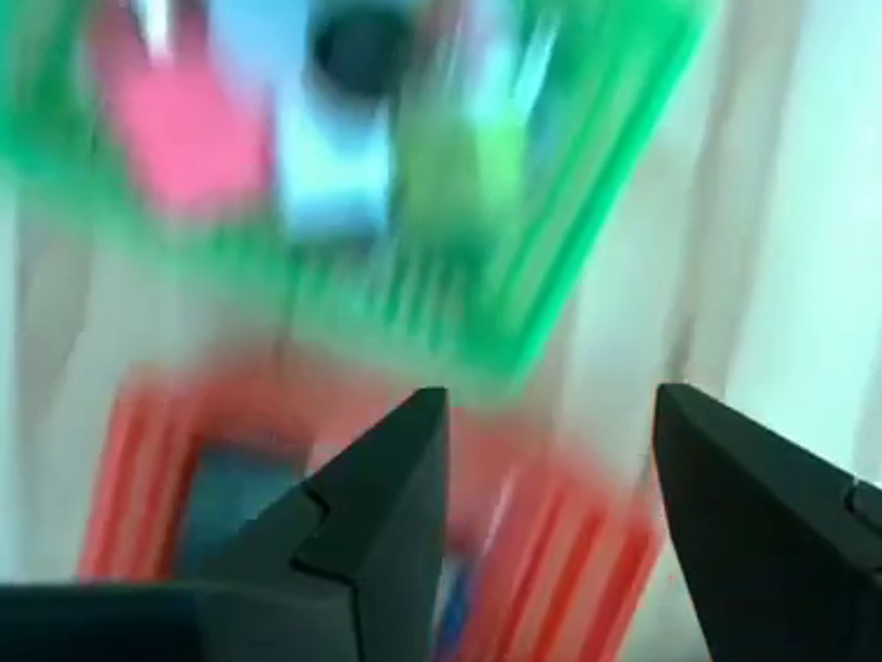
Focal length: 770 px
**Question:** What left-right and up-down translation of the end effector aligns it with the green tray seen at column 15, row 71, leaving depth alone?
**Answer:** left 5.3 inches and up 1.7 inches

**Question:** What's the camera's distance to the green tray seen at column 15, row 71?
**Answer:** 7.7 inches

